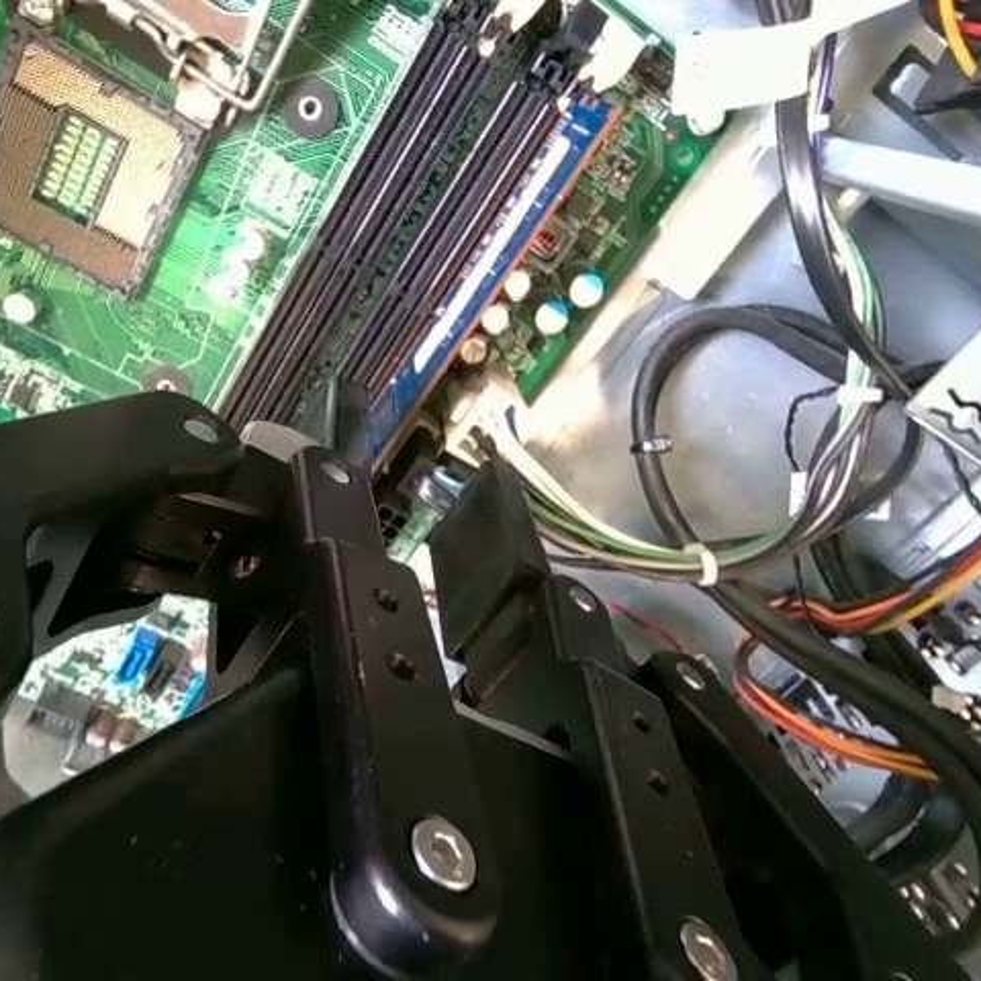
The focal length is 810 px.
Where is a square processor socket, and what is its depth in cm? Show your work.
Pixel: (80, 164)
Edge pixels: (30, 244), (118, 80)
Apparent size = √((118 - 30)² + (244 - 80)²) = 186 px
True size ≈ 4.2 cm
Depth = focal length × true size / apparent size = 810 × 4.2 / 186 = 18.3 cm
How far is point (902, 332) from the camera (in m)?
0.211
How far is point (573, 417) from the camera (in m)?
0.224
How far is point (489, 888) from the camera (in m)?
0.062
